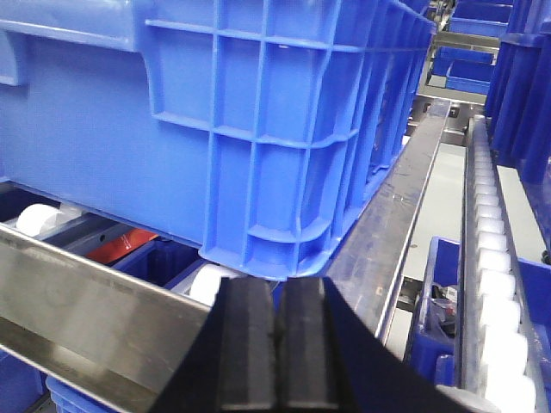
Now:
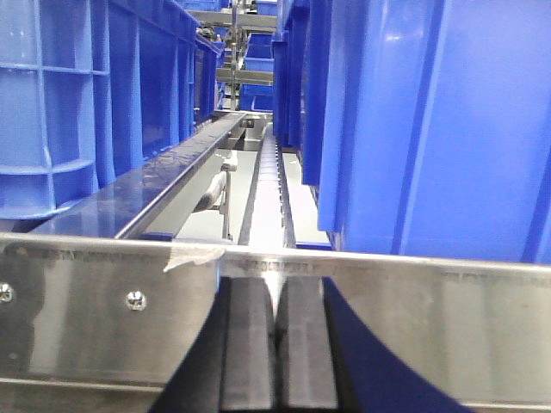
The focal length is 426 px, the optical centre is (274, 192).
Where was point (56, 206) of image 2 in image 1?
[296, 270]
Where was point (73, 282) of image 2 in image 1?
hidden
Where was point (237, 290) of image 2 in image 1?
on the gripper
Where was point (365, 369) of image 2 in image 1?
on the gripper
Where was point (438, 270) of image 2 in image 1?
out of view
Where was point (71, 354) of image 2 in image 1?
out of view
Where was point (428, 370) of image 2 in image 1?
out of view
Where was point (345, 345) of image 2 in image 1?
on the gripper
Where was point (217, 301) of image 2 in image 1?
on the gripper
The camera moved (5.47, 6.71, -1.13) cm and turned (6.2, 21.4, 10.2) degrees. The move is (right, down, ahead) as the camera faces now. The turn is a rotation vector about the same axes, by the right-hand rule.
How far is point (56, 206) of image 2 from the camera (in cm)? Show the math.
Match in image 1: (296, 270)
Lens distortion: small
Without the rotation = (296, 270) rotated by (-6.2, -21.4, -10.2) degrees = (150, 333)
Disparity in y = 333 - 206 = 127 px
Pixels from centre = 333 - 192 = 141 px
Depth = (focal length * move down - pixels from centre * move ahead) / disparity = (426 * 6.71 - 141 * (-1.13)) / 127 = (2858.46 - (-159.33)) / 127 = 3017.79 / 127 = 23.8 cm
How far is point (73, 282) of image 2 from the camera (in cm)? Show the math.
Match in image 1: hidden, so can't triangulate
Estimated depth: about 19.6 cm
